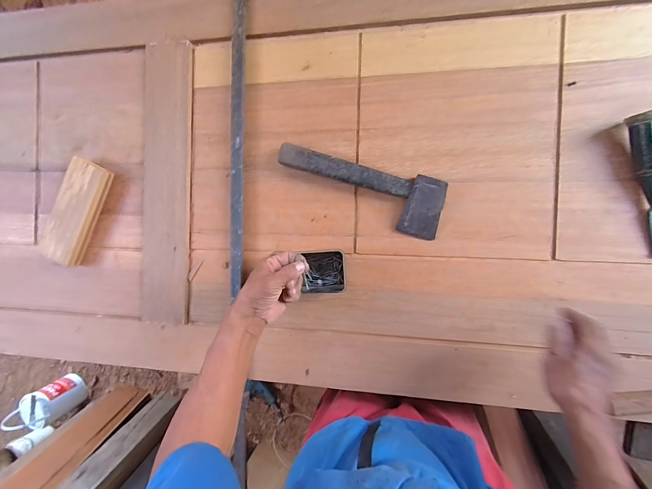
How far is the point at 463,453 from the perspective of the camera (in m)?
0.455

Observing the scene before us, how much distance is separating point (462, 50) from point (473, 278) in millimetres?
415

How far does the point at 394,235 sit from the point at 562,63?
0.407 meters

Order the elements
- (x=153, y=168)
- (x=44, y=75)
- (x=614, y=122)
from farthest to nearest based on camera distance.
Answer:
(x=44, y=75)
(x=153, y=168)
(x=614, y=122)

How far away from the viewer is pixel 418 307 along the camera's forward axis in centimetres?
55.6

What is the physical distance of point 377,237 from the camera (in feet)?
1.864

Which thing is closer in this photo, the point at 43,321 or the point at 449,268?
the point at 449,268

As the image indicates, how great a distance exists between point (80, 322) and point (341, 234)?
651 mm

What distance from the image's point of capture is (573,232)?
19.84 inches

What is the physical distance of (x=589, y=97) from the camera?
0.492 m

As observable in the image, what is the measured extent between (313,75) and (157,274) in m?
0.536

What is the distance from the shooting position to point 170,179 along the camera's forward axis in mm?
629

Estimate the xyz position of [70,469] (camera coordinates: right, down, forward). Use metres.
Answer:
(-0.946, 0.832, 1.076)

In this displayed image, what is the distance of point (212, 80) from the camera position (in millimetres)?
634

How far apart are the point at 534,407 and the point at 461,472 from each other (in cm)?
18.3

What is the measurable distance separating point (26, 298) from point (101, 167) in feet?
1.256

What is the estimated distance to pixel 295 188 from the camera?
59.8 cm

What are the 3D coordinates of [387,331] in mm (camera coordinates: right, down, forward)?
(118, 169, 560)

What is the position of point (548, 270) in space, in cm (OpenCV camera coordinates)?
(39.5, 4.5, 51.5)

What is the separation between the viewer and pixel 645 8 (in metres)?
0.469

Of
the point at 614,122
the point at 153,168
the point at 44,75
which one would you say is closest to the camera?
the point at 614,122

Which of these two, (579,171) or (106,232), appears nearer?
(579,171)

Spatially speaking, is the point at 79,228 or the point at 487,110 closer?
the point at 487,110
